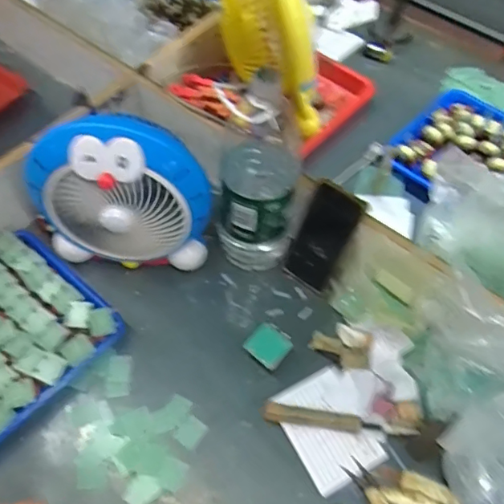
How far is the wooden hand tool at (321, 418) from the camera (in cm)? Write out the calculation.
Edge pixels: (263, 410), (381, 429)
Physical span across the view ≈ 15.2 cm
Span in the image = √((381 − 263)² + (429 − 410)²) = 120 px
Focal length ≈ 530 px
Distance from the camera = focal length × physical span / span in the image = 530 × 15.2 / 120 = 67.1 cm
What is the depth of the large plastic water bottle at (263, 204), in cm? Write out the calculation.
Edge pixels: (265, 139), (245, 270)
Physical span across the view ≈ 18.8 cm
Span in the image = √((265 − 245)² + (270 − 139)²) = 133 px
Distance from the camera = focal length × physical span / span in the image = 530 × 18.8 / 133 = 74.9 cm
